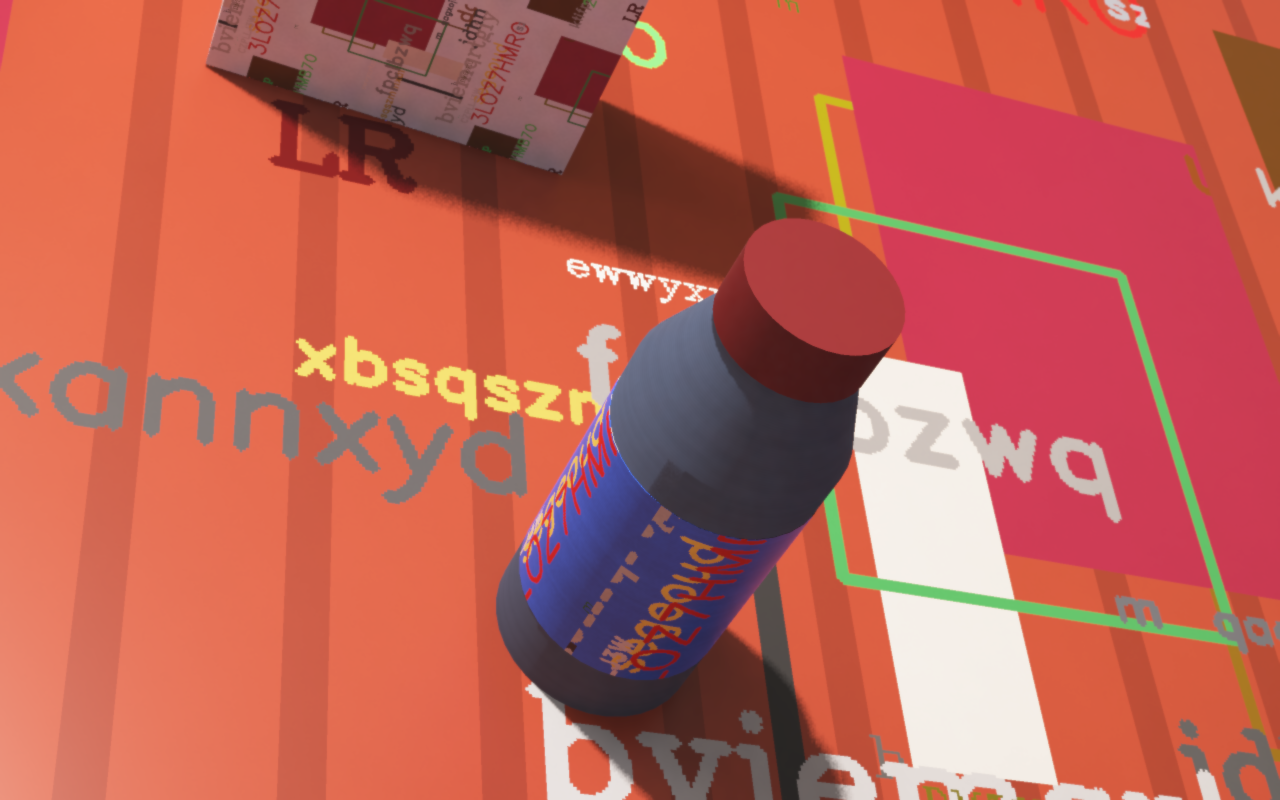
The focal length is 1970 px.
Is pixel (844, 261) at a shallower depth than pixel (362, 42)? Yes.
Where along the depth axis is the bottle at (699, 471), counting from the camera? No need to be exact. 34 cm.
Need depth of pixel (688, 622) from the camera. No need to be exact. 37 cm.
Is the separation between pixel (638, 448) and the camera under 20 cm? No.
